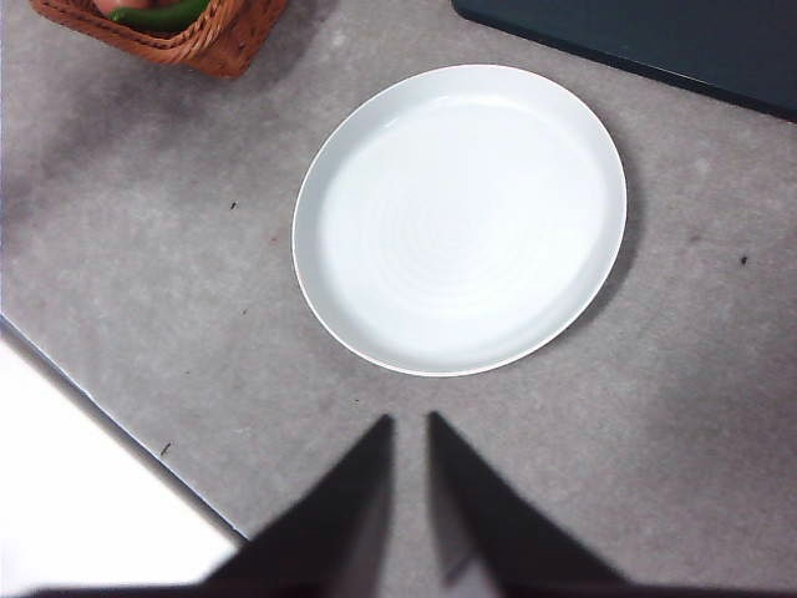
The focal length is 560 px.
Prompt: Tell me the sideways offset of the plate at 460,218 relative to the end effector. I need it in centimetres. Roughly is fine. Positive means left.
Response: -3

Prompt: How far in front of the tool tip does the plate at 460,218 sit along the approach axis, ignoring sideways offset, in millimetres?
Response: 213

